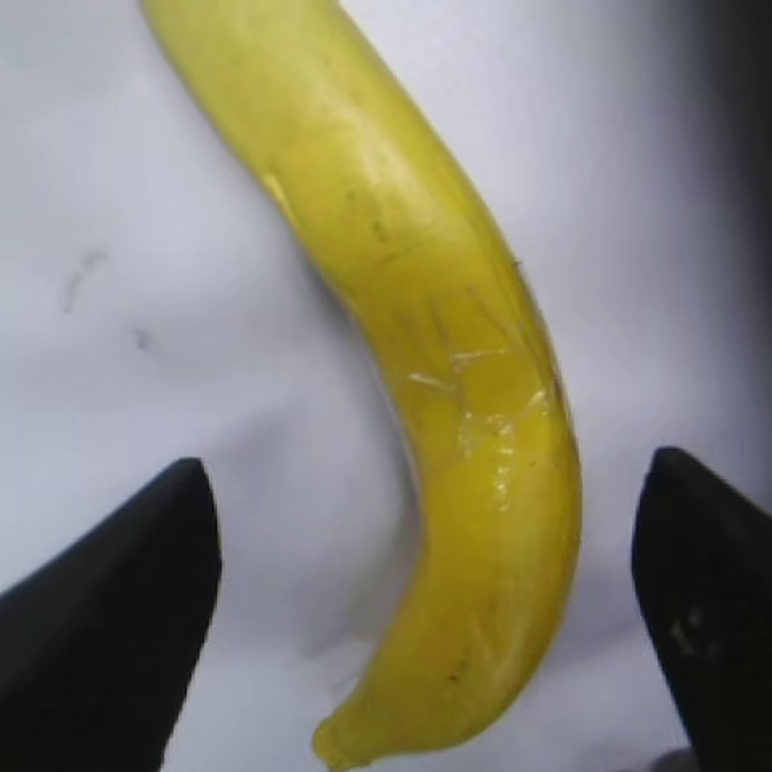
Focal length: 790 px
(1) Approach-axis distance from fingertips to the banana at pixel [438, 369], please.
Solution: 12 mm or so.
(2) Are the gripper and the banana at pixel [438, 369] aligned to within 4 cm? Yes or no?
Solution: yes
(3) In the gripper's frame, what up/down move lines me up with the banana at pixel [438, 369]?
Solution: Move the gripper 20 mm up.
